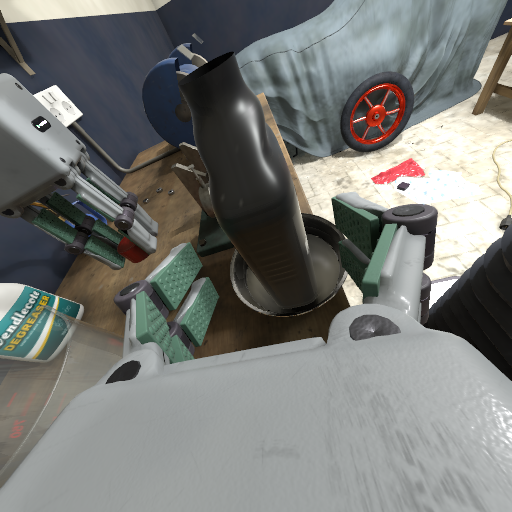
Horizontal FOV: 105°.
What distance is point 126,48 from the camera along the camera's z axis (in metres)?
1.062

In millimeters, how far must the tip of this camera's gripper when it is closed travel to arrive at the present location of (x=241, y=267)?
154

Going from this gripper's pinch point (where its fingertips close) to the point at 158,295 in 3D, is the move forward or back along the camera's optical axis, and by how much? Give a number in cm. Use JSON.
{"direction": "back", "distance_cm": 2.5}

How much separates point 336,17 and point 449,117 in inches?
45.86

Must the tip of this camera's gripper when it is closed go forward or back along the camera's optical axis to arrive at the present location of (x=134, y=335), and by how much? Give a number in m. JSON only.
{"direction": "back", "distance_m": 0.067}

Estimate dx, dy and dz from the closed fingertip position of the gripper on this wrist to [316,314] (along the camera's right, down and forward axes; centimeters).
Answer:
(6.5, 6.8, 10.2)

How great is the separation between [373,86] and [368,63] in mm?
147

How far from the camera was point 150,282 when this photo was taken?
95mm

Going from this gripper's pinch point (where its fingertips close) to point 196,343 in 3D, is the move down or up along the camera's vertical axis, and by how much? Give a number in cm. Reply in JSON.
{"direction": "down", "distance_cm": 4.9}

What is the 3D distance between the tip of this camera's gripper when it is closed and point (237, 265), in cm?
14.9

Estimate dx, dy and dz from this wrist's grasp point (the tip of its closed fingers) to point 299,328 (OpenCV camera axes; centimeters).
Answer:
(4.4, 8.3, 10.0)

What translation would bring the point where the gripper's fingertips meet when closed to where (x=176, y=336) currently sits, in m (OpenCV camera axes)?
(-0.048, 0.039, -0.029)

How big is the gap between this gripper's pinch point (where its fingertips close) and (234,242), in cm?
2.5

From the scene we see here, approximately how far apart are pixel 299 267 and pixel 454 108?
98.26 inches

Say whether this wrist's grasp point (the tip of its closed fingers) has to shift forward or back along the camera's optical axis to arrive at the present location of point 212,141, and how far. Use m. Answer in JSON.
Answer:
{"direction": "back", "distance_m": 0.021}

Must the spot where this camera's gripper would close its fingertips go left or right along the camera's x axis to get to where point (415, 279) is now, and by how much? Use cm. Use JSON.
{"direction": "right", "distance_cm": 3.4}

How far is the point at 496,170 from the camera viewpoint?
3.886ft

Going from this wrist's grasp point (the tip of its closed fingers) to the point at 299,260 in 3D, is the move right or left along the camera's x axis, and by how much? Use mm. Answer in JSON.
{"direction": "right", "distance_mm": 27}

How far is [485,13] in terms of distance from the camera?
130.3 centimetres

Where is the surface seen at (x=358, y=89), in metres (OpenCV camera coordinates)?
(0.748, -1.215, 1.415)
